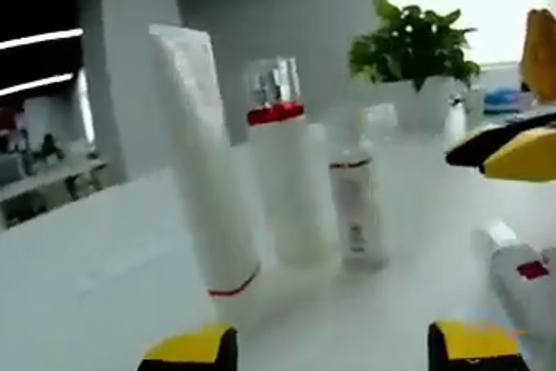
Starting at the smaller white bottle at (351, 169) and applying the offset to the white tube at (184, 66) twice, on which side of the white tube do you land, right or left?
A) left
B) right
A)
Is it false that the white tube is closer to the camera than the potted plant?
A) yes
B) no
B)
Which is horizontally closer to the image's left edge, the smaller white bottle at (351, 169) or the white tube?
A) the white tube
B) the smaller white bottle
A)
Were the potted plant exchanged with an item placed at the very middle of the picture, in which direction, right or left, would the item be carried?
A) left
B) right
B)
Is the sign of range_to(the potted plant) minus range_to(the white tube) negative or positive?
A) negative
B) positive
B)
